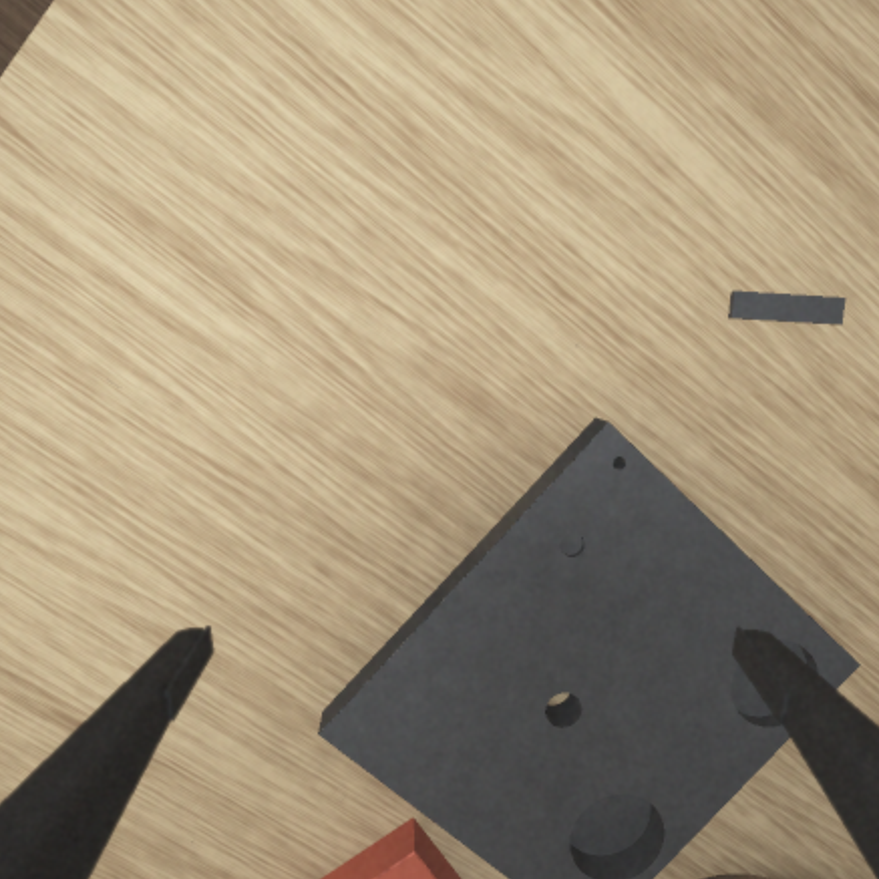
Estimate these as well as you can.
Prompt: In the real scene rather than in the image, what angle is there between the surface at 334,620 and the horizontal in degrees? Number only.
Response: 0

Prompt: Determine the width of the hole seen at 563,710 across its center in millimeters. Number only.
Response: 19

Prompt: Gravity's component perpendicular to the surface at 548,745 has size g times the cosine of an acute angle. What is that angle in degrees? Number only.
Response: 0

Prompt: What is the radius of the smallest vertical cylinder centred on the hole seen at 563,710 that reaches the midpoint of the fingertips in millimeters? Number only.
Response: 149

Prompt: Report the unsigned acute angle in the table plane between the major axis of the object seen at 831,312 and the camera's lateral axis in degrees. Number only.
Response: 3

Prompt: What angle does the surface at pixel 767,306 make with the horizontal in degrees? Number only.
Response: 0

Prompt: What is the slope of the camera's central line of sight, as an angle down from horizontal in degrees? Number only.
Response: 80

